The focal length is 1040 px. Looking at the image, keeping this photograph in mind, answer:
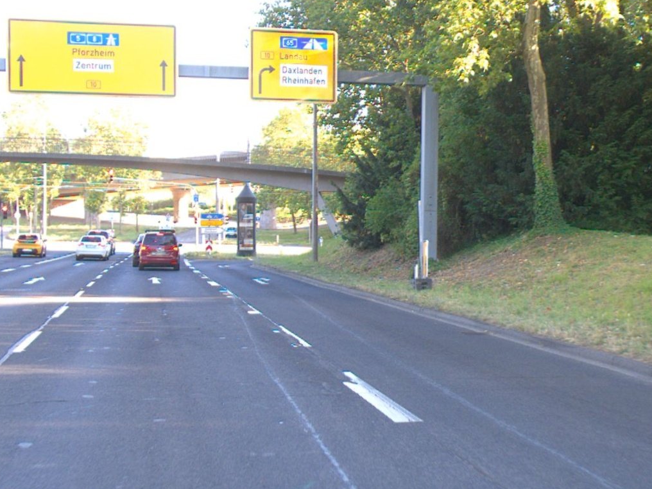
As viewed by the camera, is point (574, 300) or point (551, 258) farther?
point (551, 258)

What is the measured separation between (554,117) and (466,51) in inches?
156

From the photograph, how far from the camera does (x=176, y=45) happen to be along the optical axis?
97.2 feet

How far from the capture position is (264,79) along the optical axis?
98.1ft

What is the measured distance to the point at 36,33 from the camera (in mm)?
29146

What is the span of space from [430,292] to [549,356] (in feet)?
35.3

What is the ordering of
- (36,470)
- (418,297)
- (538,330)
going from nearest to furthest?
(36,470)
(538,330)
(418,297)

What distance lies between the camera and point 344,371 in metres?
11.9

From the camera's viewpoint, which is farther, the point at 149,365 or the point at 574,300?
the point at 574,300

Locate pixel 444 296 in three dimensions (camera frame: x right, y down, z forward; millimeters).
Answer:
(2661, 1108, 23231)

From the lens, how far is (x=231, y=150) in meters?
70.5

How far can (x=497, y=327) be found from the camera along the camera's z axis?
17.1 metres

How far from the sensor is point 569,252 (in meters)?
25.9

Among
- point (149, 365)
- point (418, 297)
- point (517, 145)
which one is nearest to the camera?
point (149, 365)

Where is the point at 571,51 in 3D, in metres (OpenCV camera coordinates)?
(7.46, -5.61, 30.91)

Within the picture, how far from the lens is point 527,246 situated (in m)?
28.5

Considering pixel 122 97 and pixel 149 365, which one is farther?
pixel 122 97

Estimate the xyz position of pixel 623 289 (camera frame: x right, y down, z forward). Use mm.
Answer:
(5490, 800, 18749)

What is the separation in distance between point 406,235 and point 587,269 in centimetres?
1451

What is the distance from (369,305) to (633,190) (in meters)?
10.7

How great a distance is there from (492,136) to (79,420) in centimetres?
2823

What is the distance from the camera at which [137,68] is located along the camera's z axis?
96.7 ft

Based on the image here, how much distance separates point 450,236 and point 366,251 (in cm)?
1250
